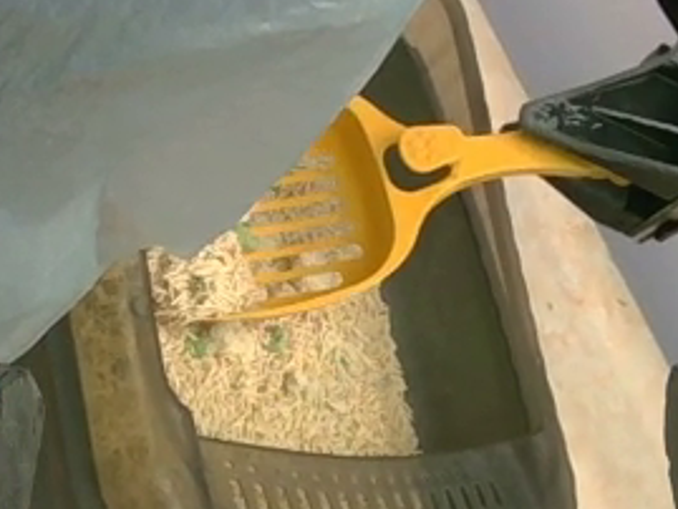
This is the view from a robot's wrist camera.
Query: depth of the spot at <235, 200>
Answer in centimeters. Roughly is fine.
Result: about 18cm
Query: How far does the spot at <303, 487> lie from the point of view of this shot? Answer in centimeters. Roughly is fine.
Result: about 39cm
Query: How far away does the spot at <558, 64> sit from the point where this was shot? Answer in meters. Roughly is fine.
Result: about 0.91m
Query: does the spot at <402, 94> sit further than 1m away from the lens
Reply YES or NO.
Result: NO
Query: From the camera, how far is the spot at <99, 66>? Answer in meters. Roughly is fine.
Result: about 0.11m
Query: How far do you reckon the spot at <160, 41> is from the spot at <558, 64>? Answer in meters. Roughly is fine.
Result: about 0.83m
